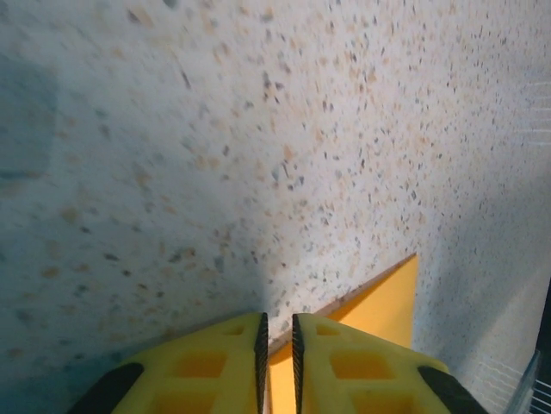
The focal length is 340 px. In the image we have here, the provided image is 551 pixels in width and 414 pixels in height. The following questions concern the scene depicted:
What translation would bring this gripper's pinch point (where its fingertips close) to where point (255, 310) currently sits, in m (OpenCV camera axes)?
(-0.007, -0.005, 0.001)

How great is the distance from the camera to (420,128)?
0.460 ft

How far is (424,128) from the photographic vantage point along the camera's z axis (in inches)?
5.64

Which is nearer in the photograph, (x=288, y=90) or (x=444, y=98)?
(x=288, y=90)

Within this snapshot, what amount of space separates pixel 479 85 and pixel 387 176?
9.6cm

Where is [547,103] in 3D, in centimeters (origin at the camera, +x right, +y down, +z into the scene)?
(23.7, -9.0, 28.9)

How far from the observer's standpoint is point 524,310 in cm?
40.8

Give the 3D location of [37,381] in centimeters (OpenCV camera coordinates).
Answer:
(-4.3, 3.2, 6.0)

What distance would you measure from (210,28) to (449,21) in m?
0.12

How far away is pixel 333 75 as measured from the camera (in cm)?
9.8

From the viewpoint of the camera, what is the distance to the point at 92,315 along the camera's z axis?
0.07 meters

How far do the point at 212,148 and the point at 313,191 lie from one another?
0.04 meters

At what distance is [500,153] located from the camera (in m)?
0.22

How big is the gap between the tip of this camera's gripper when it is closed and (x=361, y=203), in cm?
5.4

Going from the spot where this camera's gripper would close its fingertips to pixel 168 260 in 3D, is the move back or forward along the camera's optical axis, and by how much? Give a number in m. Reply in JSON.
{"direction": "back", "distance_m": 0.020}

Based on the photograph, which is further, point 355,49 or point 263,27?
point 355,49

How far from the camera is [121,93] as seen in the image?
61 mm

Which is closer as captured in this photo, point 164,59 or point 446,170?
point 164,59

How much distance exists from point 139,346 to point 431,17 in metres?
0.15

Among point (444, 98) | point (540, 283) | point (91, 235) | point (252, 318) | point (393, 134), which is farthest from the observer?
point (540, 283)

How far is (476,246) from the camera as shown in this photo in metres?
0.23

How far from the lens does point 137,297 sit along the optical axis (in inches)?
2.76

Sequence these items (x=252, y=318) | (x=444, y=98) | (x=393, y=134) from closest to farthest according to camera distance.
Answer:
(x=252, y=318) → (x=393, y=134) → (x=444, y=98)

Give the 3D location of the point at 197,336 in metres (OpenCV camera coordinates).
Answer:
(-0.017, 0.029, 0.074)

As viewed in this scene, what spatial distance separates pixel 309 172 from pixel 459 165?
119 mm

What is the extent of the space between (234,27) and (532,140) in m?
0.30

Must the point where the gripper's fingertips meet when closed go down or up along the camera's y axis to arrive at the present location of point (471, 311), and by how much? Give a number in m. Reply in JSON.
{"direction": "down", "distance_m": 0.044}
